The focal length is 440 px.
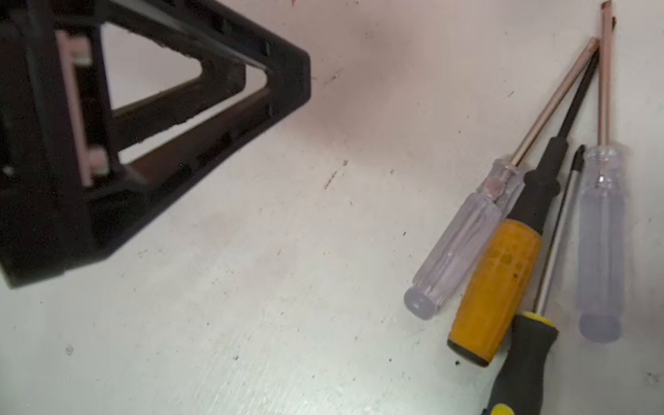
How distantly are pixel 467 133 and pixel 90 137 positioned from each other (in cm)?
15.6

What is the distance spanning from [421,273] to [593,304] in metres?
0.070

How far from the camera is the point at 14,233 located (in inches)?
3.60

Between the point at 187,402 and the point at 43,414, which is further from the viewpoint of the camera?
the point at 43,414

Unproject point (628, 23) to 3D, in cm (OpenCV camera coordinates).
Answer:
(14.1, -8.2, 18.8)

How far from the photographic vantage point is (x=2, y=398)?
28.0 cm

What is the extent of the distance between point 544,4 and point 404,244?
0.134 metres

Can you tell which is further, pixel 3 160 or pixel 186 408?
pixel 186 408

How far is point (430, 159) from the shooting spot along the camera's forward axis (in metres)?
0.211

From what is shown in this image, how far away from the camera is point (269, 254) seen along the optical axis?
23.5cm

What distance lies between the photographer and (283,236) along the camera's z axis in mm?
234

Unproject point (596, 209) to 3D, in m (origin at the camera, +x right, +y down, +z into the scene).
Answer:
(0.110, 0.001, 0.168)

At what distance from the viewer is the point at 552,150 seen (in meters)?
0.180

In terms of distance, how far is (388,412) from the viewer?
0.634 feet

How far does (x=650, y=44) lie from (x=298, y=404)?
225 mm

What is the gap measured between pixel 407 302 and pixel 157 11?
0.134 meters

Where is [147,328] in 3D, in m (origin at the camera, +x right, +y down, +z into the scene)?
(-0.093, 0.059, 0.254)

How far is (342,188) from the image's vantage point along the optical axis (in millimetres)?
226

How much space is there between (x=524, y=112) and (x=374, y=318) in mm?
115

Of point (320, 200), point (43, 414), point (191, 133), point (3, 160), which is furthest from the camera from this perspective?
point (43, 414)

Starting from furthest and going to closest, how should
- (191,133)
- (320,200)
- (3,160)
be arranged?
(320,200)
(191,133)
(3,160)

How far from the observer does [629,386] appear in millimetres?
158
